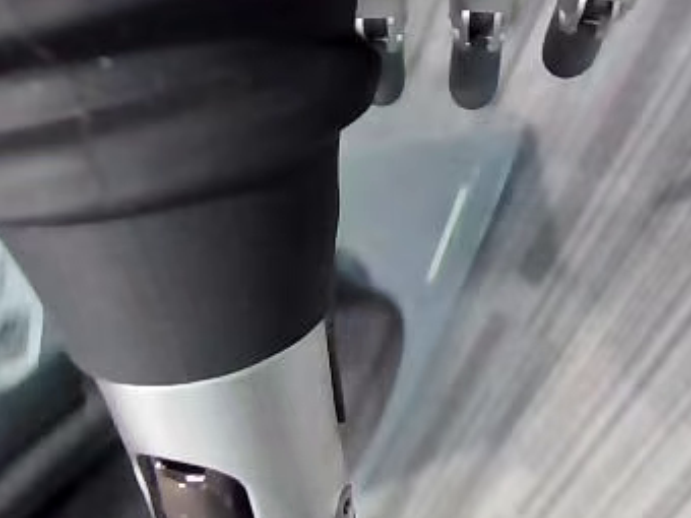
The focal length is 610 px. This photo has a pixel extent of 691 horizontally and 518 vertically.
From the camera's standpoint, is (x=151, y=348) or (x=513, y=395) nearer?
(x=151, y=348)

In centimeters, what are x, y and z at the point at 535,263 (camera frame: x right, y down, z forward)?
(20.3, 0.4, 64.8)

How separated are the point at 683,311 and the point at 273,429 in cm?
62.1

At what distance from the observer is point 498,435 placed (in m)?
0.721

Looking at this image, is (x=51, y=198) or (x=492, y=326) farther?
(x=492, y=326)

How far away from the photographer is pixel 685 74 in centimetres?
53.9

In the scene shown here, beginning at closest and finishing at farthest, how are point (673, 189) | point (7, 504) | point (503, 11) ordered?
1. point (503, 11)
2. point (7, 504)
3. point (673, 189)

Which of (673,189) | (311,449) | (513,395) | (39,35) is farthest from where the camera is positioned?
(513,395)

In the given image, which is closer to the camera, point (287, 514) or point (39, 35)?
point (39, 35)

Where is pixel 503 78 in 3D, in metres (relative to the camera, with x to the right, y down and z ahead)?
(0.161, -0.185, 0.618)

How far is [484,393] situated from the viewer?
715 millimetres

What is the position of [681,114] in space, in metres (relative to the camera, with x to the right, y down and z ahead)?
(0.307, -0.132, 0.548)

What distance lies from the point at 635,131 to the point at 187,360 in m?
0.601

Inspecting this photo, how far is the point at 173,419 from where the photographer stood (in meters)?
0.064

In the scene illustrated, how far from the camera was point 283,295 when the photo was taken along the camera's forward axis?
6.1 centimetres

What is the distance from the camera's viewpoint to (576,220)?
2.025ft

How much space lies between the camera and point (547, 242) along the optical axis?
63.6 cm

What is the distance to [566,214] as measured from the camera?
0.621 metres

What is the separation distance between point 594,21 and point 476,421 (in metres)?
0.631

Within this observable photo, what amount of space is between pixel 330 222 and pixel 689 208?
59.6 centimetres

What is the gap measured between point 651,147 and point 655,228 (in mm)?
78

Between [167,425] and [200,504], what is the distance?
12 millimetres

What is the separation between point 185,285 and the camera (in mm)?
56
